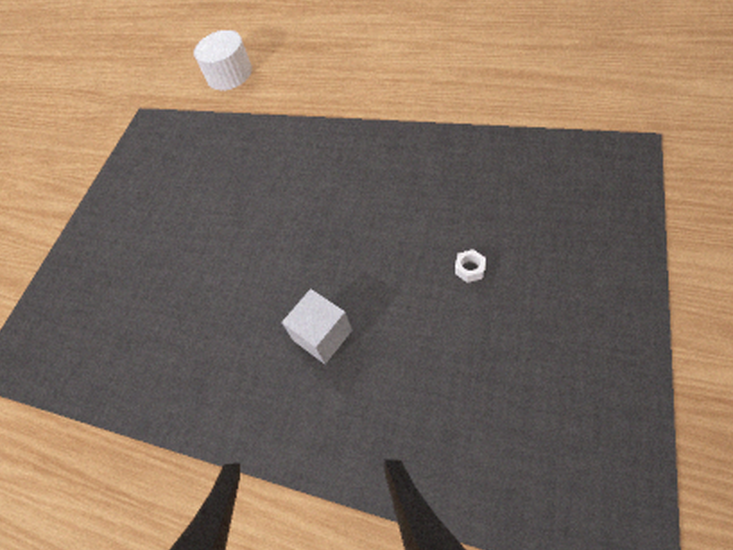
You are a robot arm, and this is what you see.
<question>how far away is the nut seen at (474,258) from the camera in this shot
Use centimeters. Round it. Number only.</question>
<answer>33</answer>
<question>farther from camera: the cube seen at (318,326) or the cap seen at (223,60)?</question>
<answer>cap</answer>
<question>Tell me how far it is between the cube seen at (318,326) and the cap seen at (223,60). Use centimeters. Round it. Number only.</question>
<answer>26</answer>
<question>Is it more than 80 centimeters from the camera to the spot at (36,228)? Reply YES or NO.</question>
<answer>NO</answer>
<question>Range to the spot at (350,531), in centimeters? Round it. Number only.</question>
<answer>27</answer>
